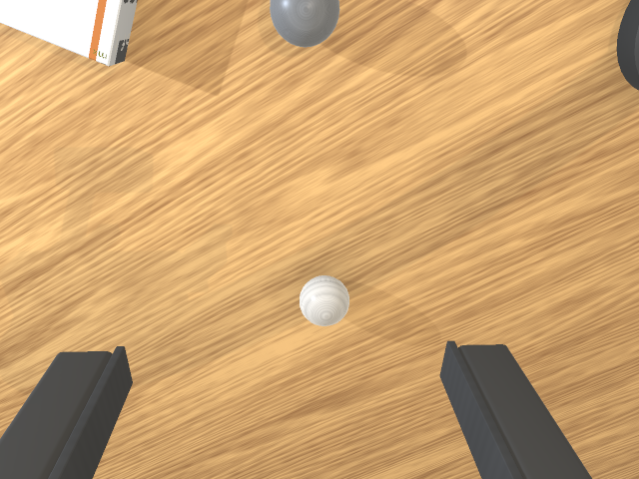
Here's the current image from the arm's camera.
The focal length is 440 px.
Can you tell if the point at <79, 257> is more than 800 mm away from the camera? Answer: no
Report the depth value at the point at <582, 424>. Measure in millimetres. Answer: approximately 468 mm
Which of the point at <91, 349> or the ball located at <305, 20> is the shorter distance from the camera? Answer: the ball located at <305, 20>
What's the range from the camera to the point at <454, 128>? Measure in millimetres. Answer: approximately 308 mm
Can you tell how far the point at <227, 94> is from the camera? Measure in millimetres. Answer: approximately 288 mm
